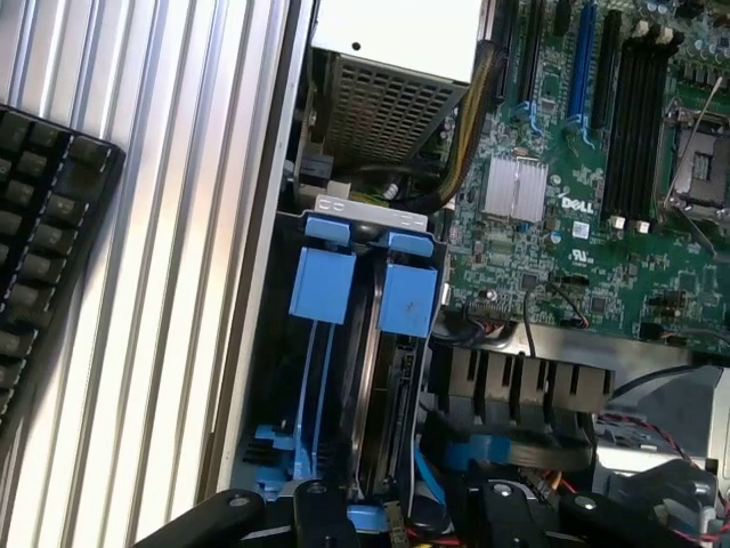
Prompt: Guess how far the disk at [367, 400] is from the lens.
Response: 176 mm.

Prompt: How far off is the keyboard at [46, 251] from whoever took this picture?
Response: 269 mm.

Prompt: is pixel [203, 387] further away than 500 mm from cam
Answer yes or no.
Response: No.

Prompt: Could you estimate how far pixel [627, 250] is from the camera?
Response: 337 mm.

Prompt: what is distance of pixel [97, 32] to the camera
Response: 309 mm.

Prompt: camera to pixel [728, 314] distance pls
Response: 348 mm.

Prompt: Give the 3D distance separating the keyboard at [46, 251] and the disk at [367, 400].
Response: 225 mm.

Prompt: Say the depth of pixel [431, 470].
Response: 217 mm.

